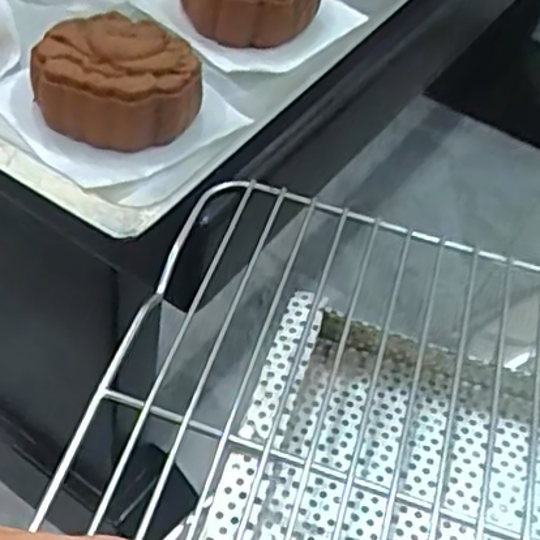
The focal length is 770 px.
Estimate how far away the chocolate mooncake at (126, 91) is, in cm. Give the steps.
Edge pixels: (30, 82), (202, 82)
Real size ~ 8.2 cm
Apparent size = 202 - 30 = 172 px
Depth = focal length * real size / apparent size = 770 * 8.2 / 172 = 36.7 cm
